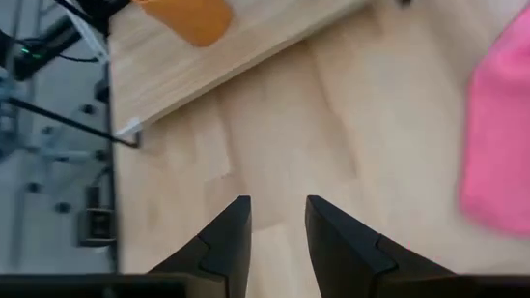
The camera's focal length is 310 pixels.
For the quickest grab of the orange mug located at [181, 1], should the gripper parked at the left or right edge of the picture be used?
Answer:
Left.
To get rid of the orange mug located at [181, 1] with a single half-width crop, which side should I cut away, left or right?
Answer:
Left.
Would taping a card over the left half of the image leave the pink cloth located at [512, 192] mostly uncovered?
Answer:
Yes.
